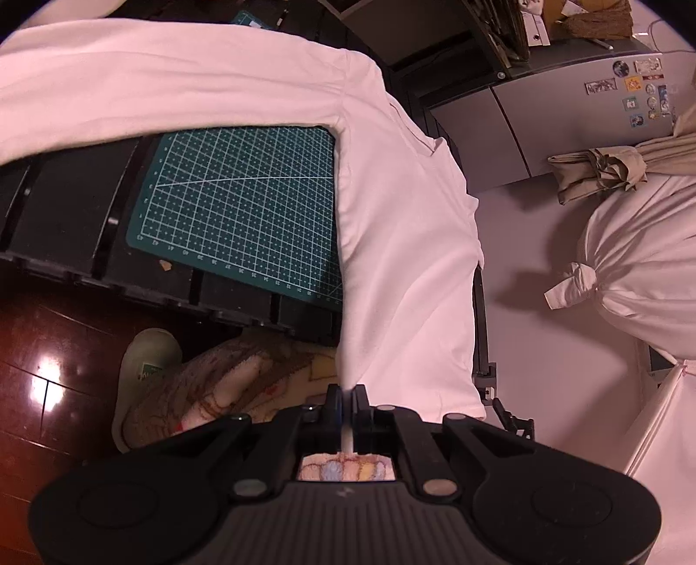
The distance from the camera to the surface at (x=421, y=113) comes out to 54.4 cm.
Along the camera's viewing axis, the surface at (x=501, y=347) is 118.3 cm out.
Measured from the camera, the surface at (x=245, y=133) is 21.4 cm away.
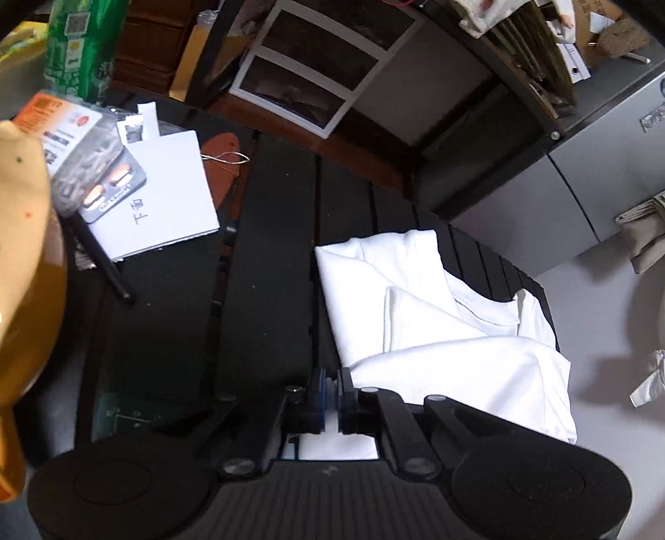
The distance from the camera to the surface at (x=530, y=125) comes out to 70.4 cm.
Along the camera's viewing axis, the surface at (x=284, y=524) is 4.3 cm out.
Measured from the camera, the surface at (x=394, y=198) is 29.7 cm away.
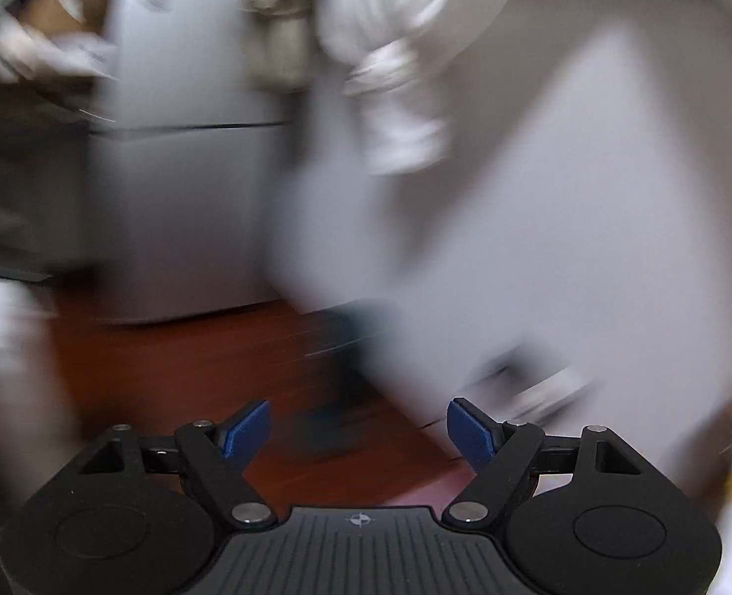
The distance from the camera to the surface at (x=236, y=247) comes out to 111.0 cm.
Along the camera's viewing axis, the surface at (x=272, y=330) is 117.2 cm out.
Measured from the camera, the surface at (x=337, y=217) is 100.5 cm away.
